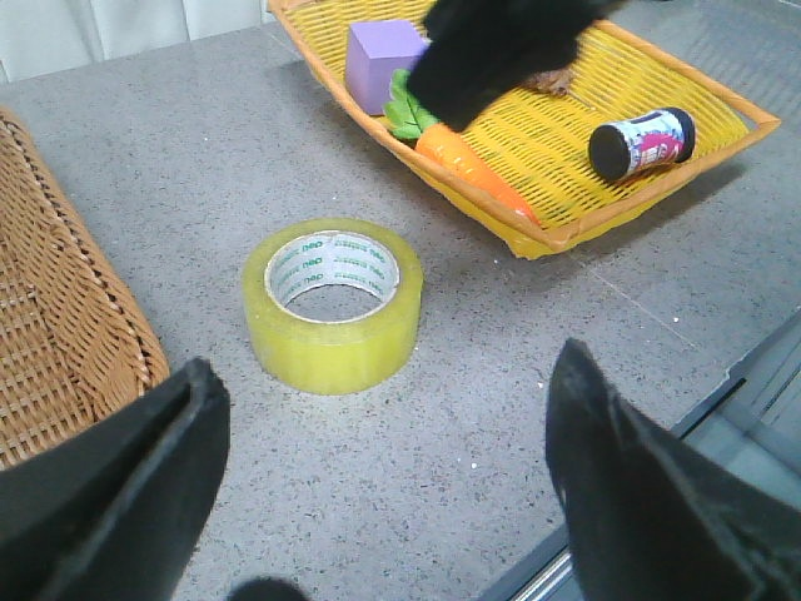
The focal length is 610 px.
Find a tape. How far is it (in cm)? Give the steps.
Position in the image: (323, 357)
Endpoints: (245, 306), (419, 306)
Size in pixels = 419 - 245 = 174 px
Real size ~ 10.1 cm
Depth = focal length * real size / size in pixels = 610 * 10.1 / 174 = 35.4 cm
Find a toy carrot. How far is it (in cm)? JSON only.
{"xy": [416, 125], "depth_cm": 52.5}
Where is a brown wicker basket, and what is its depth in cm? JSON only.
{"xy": [81, 353], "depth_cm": 34.6}
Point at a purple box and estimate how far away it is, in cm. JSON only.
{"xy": [382, 46], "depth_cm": 53.7}
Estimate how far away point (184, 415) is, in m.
0.090
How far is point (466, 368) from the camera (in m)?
0.388
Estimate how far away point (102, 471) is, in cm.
7.3
